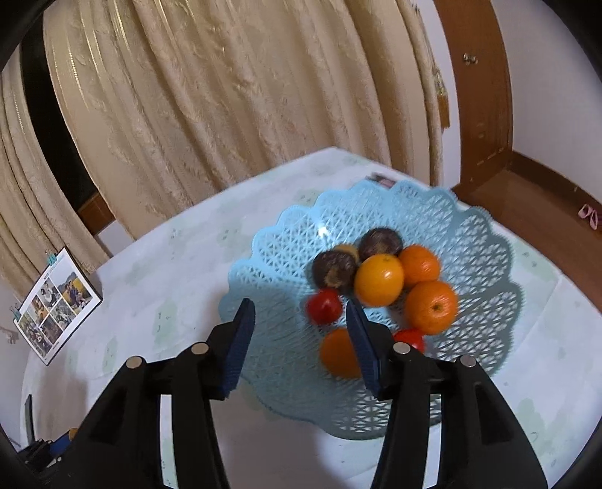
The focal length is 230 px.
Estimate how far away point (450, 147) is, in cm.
101.3
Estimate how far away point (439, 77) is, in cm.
72.4
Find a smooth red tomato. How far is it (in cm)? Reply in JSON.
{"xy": [324, 306], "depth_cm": 15.1}
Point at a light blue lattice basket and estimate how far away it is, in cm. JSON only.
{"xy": [283, 367], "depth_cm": 13.4}
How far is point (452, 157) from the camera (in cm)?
106.1
